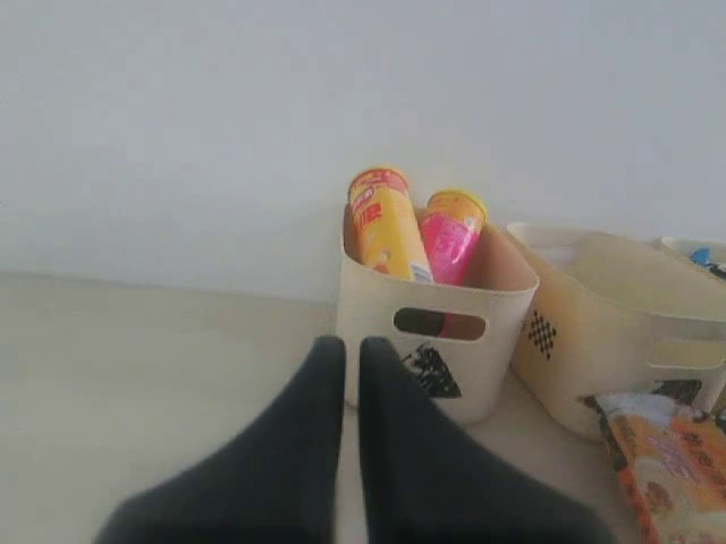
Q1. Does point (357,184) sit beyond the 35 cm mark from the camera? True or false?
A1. True.

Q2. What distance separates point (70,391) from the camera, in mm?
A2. 485 mm.

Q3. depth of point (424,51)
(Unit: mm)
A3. 590 mm.

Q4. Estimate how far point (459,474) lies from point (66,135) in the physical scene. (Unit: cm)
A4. 65.0 cm.

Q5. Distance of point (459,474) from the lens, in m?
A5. 0.066 m.

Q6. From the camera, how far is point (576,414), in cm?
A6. 51.4 cm.

